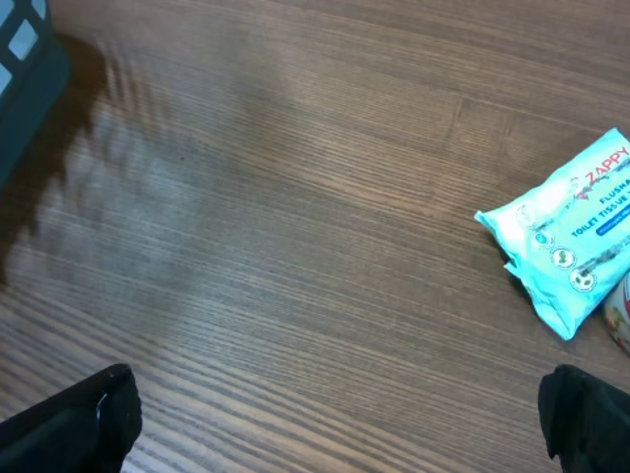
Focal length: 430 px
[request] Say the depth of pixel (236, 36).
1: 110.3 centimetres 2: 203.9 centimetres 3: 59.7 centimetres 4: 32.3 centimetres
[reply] 4
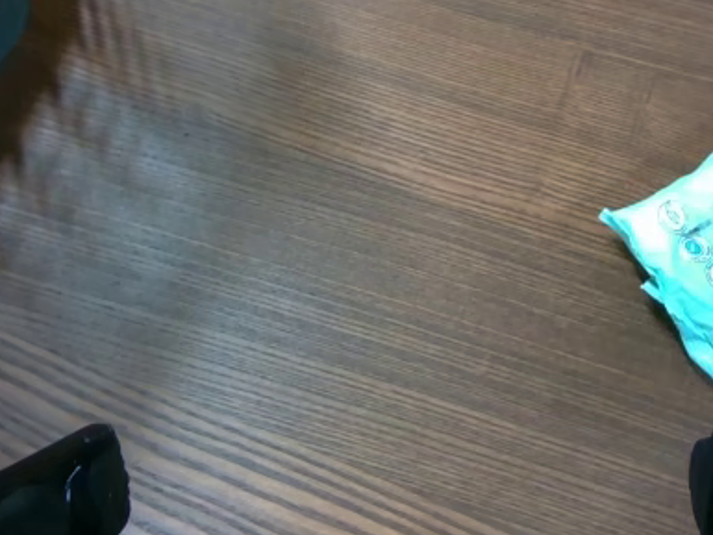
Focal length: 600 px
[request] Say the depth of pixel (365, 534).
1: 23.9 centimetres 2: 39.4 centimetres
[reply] 1
